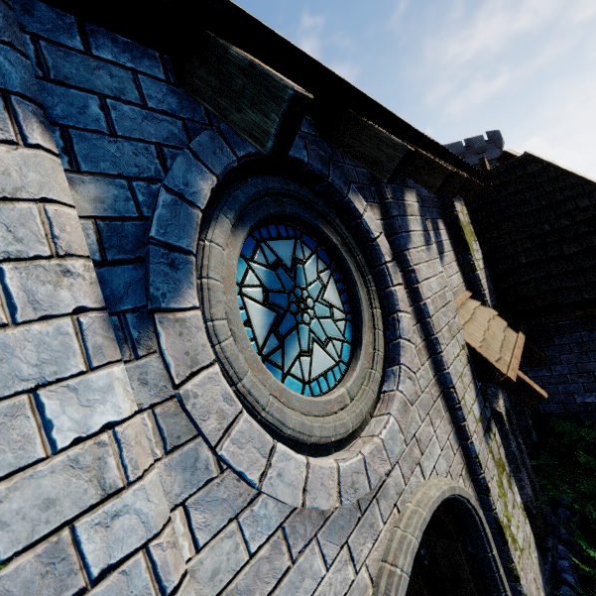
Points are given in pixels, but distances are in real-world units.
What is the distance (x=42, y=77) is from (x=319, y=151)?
1815mm

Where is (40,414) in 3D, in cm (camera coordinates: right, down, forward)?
(-71, 32, 89)

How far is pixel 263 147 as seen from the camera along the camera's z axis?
1419 millimetres

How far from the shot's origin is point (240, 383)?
5.36 feet

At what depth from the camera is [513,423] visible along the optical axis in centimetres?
490

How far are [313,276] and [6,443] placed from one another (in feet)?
6.65

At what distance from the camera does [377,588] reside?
1807mm

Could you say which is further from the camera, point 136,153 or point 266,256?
point 266,256

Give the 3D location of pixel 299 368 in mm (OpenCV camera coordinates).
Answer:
(17, 482, 2191)

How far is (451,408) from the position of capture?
327cm

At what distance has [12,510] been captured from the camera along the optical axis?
0.81 m

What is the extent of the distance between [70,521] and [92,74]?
1.66 meters

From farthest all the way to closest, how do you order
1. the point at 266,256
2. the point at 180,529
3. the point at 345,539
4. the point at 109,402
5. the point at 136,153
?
1. the point at 266,256
2. the point at 345,539
3. the point at 136,153
4. the point at 180,529
5. the point at 109,402

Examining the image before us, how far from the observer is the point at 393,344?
9.38ft

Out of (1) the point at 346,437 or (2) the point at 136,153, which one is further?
(1) the point at 346,437

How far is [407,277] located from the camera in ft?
10.8

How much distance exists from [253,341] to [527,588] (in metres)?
4.05

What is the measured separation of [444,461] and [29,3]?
12.9 feet

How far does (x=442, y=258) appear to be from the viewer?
16.0ft

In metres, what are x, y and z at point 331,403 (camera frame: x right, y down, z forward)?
(0.23, 0.71, 2.16)

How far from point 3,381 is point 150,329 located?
47 centimetres

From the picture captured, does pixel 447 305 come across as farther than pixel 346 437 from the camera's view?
Yes

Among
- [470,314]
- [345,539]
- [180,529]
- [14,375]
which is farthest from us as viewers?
[470,314]
